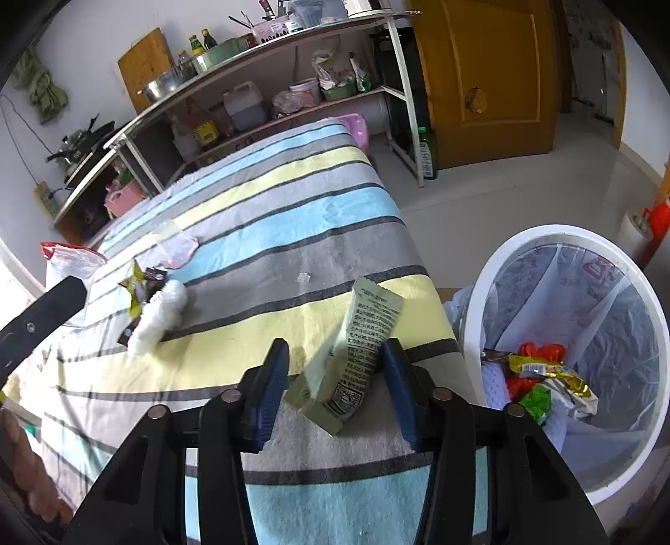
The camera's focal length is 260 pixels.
<question>What is the distance between the camera and point (344, 453) (centimeters)?</question>
<answer>9.9</answer>
<question>What's the distance to point (366, 285) from the camera position (centimeters)?</question>
<answer>12.8</answer>
<question>Please give distance of point (413, 434) from point (429, 192). In centimeters, please.</question>
<answer>105.9</answer>
<question>Is the gap between the camera and point (260, 359) smaller than 6.6 cm? (Y/N)</question>
<answer>N</answer>
<question>What's nearer the camera in this picture, point (429, 192) or point (193, 421)?</question>
<answer>point (193, 421)</answer>
<question>Point (366, 285) to point (429, 208), how far (centimeters)?</question>
<answer>90.5</answer>
<question>Range to point (413, 434) (centimeters)?</question>
<answer>6.7</answer>
<question>From the viewpoint of this shot, is point (429, 208) under 130 cm away? (Y/N)</question>
<answer>Y</answer>
